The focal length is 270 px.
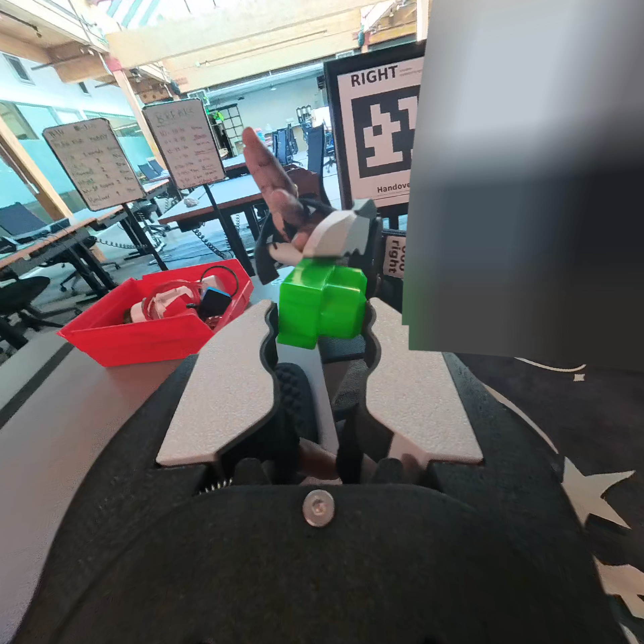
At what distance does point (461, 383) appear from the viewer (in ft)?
0.262

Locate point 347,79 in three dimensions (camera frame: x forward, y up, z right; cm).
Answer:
(53.9, 48.5, 5.1)

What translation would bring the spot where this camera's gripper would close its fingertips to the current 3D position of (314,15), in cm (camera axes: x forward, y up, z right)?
(444.0, 518.2, -13.3)

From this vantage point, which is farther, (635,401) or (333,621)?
(635,401)

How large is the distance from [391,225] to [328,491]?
71.8 cm

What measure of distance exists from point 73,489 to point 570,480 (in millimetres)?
518

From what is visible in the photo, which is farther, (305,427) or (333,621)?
(305,427)

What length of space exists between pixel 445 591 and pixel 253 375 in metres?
0.063

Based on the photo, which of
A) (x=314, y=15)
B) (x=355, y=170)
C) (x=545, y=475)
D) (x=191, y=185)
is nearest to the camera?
(x=545, y=475)

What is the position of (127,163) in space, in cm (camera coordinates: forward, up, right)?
(123.7, 72.4, -88.9)

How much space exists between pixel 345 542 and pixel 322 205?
0.631ft

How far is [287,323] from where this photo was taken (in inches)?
4.93

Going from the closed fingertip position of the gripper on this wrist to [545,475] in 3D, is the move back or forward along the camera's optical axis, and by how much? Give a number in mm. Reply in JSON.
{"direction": "back", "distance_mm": 86}

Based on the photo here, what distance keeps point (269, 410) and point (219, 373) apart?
0.074ft

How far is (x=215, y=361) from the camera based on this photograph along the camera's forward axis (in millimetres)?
88

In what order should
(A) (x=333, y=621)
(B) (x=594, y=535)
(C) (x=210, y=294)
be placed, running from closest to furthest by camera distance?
1. (A) (x=333, y=621)
2. (B) (x=594, y=535)
3. (C) (x=210, y=294)

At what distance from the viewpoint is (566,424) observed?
0.196 meters

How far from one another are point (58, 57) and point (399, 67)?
730.6 centimetres

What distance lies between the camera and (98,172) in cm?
120.8

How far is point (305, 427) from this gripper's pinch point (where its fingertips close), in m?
0.221

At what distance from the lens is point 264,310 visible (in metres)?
0.115

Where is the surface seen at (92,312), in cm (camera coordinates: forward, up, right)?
(54.4, 1.9, -46.2)

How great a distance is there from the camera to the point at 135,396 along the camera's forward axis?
45.5 centimetres

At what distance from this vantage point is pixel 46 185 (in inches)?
136.89

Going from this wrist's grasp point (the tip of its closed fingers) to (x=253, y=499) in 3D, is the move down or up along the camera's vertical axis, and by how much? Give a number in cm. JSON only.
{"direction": "down", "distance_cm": 4.3}

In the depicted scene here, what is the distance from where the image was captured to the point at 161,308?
0.546 m

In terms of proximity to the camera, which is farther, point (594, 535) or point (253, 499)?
point (594, 535)
